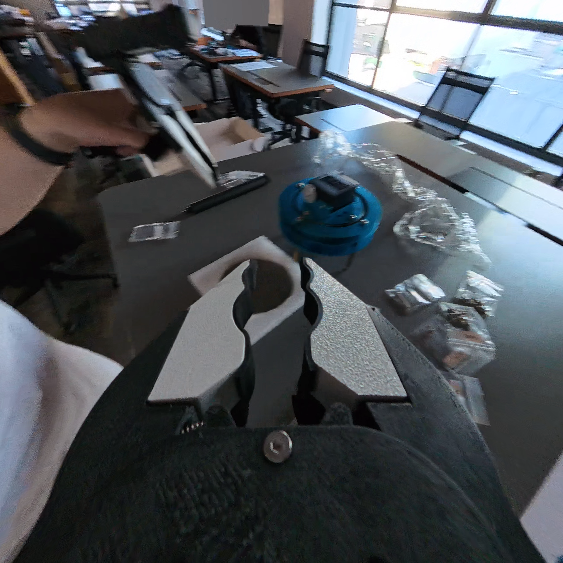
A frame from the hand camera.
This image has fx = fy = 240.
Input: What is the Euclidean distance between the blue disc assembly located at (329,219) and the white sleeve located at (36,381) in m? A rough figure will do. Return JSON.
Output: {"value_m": 0.32}
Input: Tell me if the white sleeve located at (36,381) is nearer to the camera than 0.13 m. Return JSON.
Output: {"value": false}
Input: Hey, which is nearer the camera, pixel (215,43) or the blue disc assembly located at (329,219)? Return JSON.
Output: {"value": "blue disc assembly located at (329,219)"}
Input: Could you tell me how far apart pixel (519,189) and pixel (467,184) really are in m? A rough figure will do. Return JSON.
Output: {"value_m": 0.10}
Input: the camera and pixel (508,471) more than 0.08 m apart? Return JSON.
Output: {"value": true}
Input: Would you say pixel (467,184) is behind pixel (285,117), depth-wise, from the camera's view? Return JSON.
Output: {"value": false}
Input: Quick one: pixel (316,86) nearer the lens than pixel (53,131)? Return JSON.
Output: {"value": false}
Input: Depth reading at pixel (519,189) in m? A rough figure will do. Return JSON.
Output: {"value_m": 0.46}
